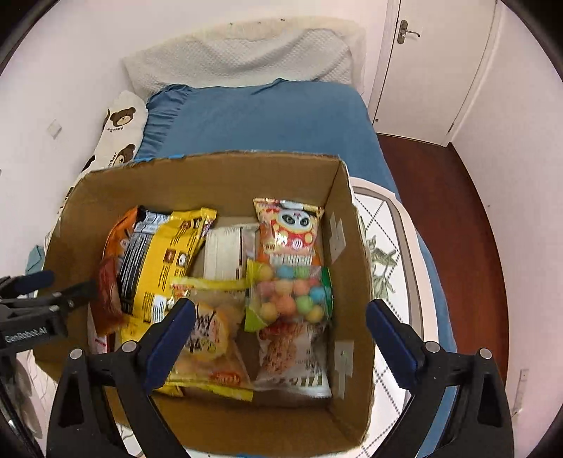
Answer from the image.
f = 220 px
How far does point <366, 155> lie from the point of view of this shot? Round it. Write numbers in words.
seventy-five centimetres
What's the camera depth reading for the candy-ball bag? Round it. Write numbers in words.
twenty centimetres
What distance separates point <379, 98> from the camera? Round it. Write numbers in words.
one hundred sixteen centimetres
